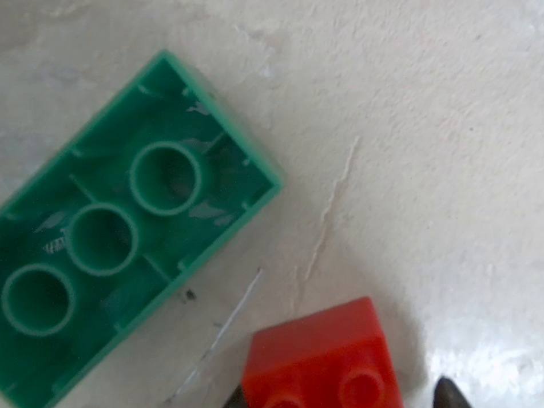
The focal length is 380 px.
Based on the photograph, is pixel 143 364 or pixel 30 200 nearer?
pixel 30 200

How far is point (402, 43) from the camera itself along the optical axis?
0.089 meters

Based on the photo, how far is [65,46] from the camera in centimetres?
9.8

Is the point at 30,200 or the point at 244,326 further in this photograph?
the point at 244,326

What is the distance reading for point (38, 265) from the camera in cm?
8.4

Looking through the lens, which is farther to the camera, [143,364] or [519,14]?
[143,364]

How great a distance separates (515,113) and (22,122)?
0.396 feet

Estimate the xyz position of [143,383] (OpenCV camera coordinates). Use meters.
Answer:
(-0.031, 0.042, 0.109)

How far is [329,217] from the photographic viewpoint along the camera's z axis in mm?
97

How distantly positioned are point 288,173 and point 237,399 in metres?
0.048

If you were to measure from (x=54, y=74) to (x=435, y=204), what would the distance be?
0.316 feet

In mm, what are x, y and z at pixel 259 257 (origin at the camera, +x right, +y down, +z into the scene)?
(-2, 12, 101)

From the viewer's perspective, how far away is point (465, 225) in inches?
3.69

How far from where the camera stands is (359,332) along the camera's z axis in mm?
84

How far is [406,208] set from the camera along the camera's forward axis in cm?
9.5

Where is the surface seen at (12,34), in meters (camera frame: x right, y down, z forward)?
(-0.058, -0.037, 0.099)

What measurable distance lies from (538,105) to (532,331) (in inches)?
2.25

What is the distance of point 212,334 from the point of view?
0.105 metres

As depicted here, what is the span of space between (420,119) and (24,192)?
84 mm

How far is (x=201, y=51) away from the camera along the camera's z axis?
0.312 ft

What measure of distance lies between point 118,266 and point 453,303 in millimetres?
79
